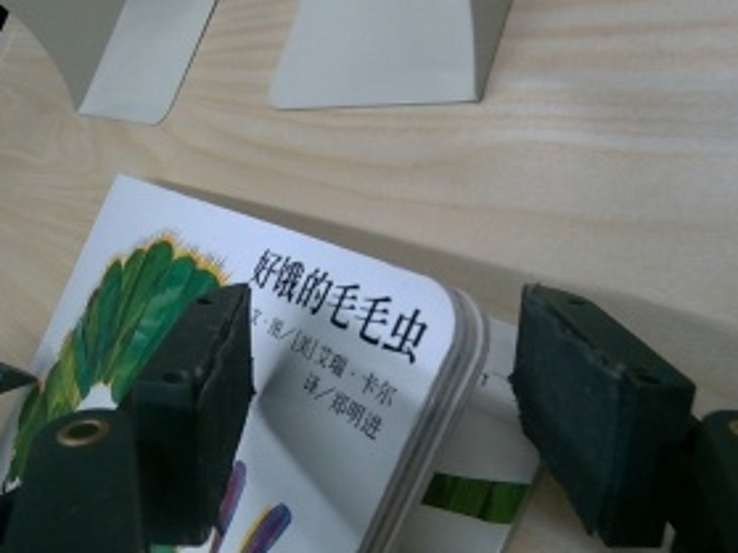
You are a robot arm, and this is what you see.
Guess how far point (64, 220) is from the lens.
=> Seen from the camera, point (64, 220) lies at a depth of 26.6 cm.
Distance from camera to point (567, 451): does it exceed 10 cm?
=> nope
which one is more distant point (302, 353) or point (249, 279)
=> Comparing point (249, 279) and point (302, 353), the more distant object is point (249, 279).
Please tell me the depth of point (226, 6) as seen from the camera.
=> As far as I can tell, point (226, 6) is 23.7 cm from the camera.
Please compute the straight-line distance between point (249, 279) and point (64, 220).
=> A string stretched from point (249, 279) to point (64, 220) would measure 18.0 cm.
